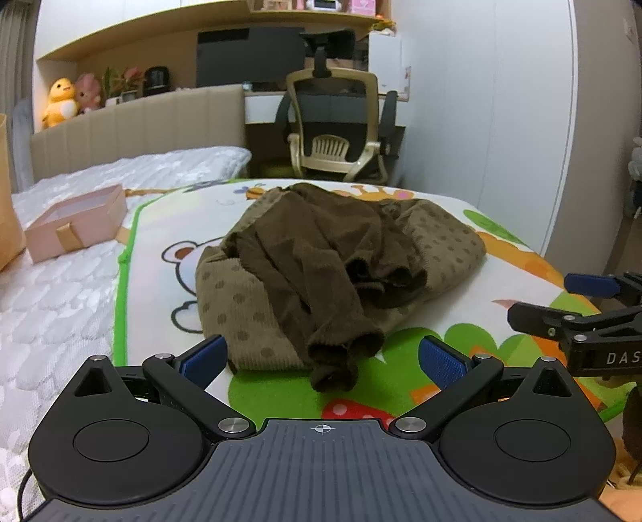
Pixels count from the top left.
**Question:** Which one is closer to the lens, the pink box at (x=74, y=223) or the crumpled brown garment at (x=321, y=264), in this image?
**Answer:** crumpled brown garment

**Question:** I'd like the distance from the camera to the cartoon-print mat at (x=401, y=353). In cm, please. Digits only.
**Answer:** 25.1

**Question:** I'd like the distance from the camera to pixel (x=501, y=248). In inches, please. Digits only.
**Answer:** 16.8

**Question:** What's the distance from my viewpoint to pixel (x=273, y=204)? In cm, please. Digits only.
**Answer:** 42.3

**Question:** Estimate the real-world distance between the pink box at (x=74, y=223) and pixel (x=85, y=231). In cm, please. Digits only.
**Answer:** 2.8

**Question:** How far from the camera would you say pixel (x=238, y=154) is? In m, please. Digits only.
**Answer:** 1.223

